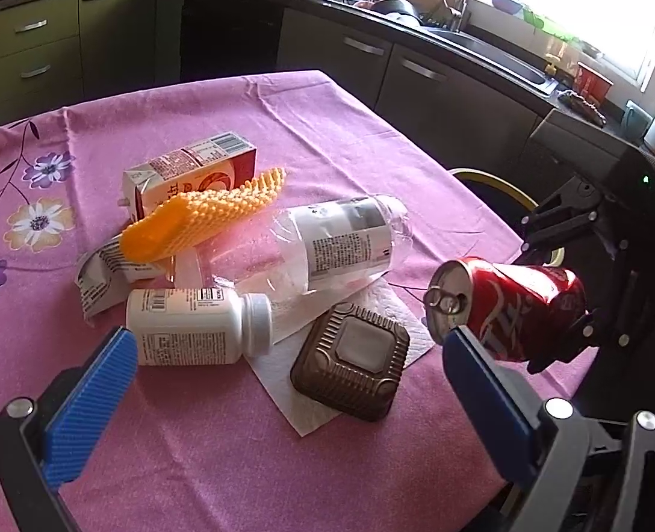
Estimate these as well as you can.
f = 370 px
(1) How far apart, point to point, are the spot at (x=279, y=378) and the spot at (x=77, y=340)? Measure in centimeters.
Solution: 14.0 centimetres.
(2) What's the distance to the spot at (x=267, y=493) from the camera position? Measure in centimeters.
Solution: 18.0 centimetres.
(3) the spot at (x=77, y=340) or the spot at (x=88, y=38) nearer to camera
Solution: The spot at (x=77, y=340).
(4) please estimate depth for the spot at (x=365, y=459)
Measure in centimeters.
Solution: 20.6 centimetres.
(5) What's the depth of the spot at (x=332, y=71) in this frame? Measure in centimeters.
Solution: 97.9 centimetres.
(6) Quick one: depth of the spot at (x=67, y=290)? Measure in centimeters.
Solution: 22.7 centimetres.
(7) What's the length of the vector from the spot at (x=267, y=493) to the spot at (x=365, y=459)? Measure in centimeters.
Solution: 6.3 centimetres.
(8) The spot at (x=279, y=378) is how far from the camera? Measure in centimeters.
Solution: 23.0 centimetres.
